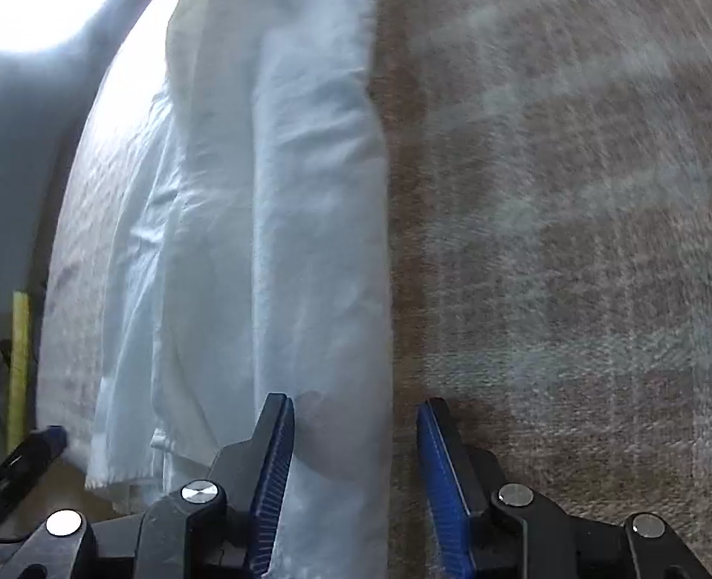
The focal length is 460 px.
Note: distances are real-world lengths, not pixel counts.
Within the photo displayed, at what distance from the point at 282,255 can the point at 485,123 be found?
86 millimetres

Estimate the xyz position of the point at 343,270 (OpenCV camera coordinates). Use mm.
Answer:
(-4, -6, 154)

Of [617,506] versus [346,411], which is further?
[346,411]

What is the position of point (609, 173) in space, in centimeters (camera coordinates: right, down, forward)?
(7.6, -3.5, 12.0)

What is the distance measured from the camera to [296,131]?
0.568 feet

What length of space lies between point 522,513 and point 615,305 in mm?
67

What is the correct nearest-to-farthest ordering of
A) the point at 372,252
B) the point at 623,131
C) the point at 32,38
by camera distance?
the point at 623,131
the point at 372,252
the point at 32,38

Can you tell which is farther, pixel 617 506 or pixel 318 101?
pixel 318 101

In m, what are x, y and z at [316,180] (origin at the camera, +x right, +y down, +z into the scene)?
(-0.014, -0.039, 0.163)

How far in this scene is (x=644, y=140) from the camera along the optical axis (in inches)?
4.48

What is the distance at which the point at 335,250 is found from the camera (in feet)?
0.510

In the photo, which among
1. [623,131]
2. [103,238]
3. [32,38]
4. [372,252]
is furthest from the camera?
[32,38]

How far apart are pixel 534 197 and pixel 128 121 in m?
0.442

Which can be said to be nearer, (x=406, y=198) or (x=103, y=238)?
(x=406, y=198)

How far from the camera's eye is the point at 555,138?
13.3 cm

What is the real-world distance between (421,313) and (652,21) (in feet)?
0.442

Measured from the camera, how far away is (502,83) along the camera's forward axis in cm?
14.9

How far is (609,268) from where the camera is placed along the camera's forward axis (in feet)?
0.379

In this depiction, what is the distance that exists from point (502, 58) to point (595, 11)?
0.042 meters

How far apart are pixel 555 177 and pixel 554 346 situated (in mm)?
52

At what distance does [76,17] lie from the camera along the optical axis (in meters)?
0.549

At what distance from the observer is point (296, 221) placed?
0.161m

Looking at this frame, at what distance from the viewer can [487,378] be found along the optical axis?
13.1cm
